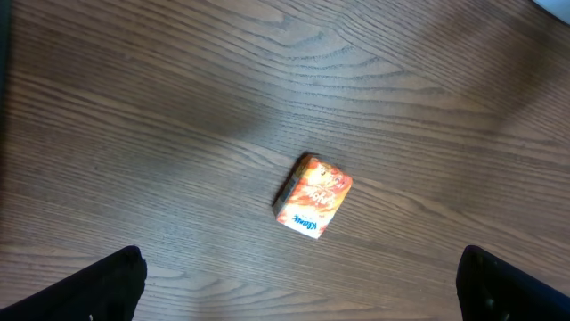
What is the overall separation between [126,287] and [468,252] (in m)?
0.101

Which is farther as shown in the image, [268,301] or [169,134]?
[268,301]

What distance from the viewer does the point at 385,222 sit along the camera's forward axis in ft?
1.135

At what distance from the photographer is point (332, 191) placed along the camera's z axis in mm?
288

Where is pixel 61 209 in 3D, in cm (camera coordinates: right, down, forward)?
(-21.6, 4.7, 27.4)

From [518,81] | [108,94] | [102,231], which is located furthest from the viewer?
[518,81]

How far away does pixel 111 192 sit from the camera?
278 mm

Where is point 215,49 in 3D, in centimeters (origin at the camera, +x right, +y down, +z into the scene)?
(-6.3, -9.8, 25.4)

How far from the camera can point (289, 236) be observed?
12.92 inches

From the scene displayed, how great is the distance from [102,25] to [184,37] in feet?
0.211

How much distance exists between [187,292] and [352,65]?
304mm

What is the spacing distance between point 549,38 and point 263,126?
320 mm

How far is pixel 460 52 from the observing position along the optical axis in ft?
0.967

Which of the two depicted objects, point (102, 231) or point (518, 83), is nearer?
point (102, 231)

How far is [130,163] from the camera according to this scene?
0.893ft

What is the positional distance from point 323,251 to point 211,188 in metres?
0.153

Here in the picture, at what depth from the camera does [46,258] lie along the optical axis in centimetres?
28.7

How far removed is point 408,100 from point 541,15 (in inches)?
6.38

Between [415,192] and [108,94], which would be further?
[415,192]

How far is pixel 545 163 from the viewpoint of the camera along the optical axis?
14.24 inches

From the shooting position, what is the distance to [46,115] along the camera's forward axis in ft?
0.810

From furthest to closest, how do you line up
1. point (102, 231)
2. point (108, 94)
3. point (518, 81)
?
point (518, 81) > point (102, 231) > point (108, 94)

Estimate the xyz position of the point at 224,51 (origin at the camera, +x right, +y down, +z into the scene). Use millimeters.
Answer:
(-55, -97, 256)
